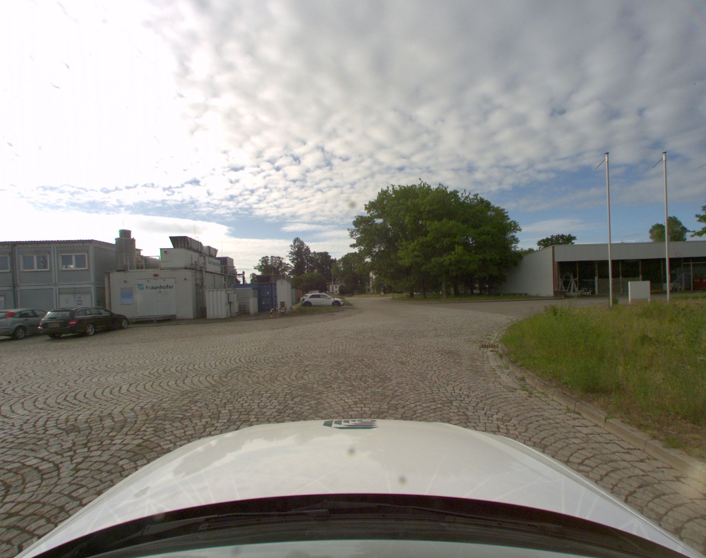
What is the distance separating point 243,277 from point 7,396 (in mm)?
30278

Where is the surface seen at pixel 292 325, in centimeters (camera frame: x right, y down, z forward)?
(-347, 265, 1850)

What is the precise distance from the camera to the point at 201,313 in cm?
2426

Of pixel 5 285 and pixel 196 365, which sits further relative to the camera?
pixel 5 285

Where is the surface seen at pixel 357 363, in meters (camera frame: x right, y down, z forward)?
(0.09, 1.82, 6.99)

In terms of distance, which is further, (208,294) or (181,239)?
(181,239)

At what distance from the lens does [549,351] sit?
665cm

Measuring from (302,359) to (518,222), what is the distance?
46.3 meters

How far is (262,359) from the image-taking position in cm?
790

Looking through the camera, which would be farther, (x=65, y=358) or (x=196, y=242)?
(x=196, y=242)

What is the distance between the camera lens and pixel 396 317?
19249 millimetres

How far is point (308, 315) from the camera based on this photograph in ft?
81.5

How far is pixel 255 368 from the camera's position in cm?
687

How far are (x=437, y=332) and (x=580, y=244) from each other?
31991 mm

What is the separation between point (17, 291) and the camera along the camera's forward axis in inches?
843

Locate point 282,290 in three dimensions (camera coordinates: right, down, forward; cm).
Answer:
(-548, 94, 2496)

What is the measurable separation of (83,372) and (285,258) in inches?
903

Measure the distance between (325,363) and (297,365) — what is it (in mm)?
613

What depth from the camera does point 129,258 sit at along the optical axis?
22798 mm

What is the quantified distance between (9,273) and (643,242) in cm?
5695

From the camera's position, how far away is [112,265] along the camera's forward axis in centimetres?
2422

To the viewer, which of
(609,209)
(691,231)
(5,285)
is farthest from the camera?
(5,285)

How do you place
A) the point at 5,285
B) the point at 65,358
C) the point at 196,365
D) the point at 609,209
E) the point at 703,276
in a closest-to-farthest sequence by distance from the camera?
1. the point at 196,365
2. the point at 65,358
3. the point at 609,209
4. the point at 5,285
5. the point at 703,276
